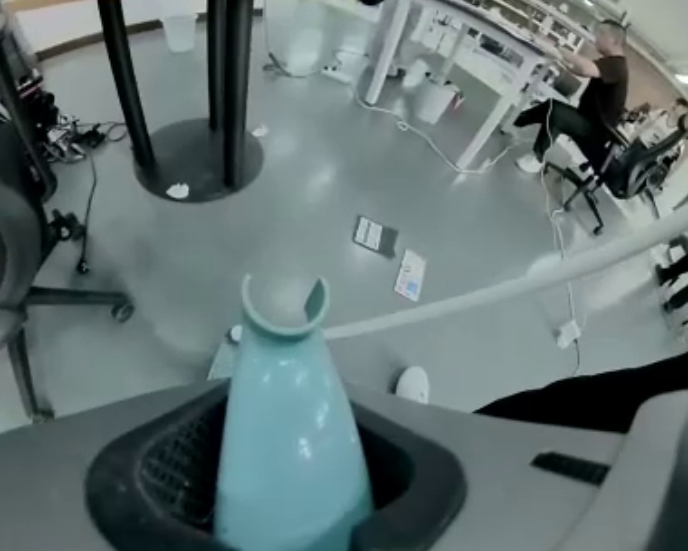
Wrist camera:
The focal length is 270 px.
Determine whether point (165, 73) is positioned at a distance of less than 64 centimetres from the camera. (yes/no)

no

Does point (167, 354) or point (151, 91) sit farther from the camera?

My answer is point (151, 91).

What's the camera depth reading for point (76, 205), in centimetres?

71.3 centimetres.

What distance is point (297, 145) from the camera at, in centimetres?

Somewhere near 123.9 centimetres.

